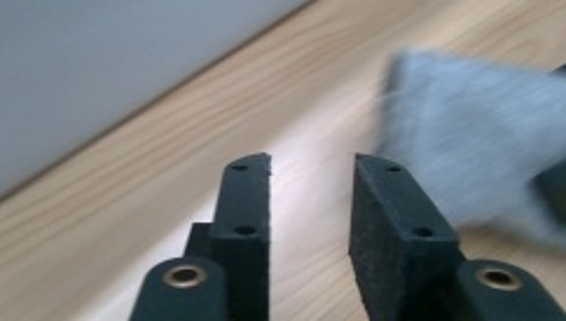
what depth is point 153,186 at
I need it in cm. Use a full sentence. The distance from the camera to point 153,186 is 15.3cm.
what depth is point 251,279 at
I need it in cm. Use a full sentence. The distance from the camera to point 251,279 is 7.8cm.
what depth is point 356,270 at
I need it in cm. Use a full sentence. The distance from the camera to point 356,270 is 10.1cm.
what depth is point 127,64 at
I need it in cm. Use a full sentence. The distance from the camera to point 127,64 is 14.9cm.
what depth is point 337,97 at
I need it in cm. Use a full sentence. The distance from the camera to point 337,97 is 18.7cm.
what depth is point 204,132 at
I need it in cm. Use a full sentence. The distance from the camera to point 204,132 is 16.9cm.
